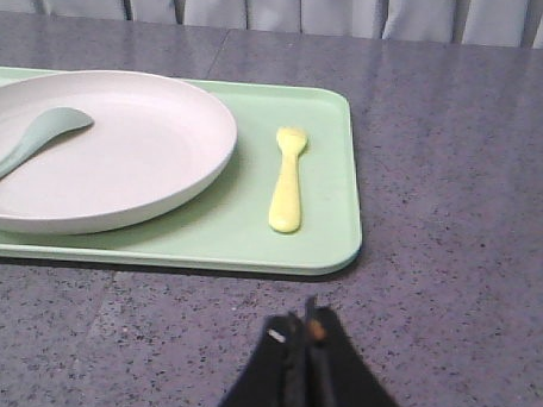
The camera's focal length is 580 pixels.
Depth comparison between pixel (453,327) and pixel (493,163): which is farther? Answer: pixel (493,163)
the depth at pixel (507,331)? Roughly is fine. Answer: about 13 in
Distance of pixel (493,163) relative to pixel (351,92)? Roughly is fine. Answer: about 7 in
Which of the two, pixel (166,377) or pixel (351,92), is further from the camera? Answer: pixel (351,92)
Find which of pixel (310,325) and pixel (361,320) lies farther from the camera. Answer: pixel (361,320)
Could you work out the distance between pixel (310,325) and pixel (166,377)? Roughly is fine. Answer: about 8 in
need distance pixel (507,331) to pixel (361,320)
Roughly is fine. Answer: about 3 in
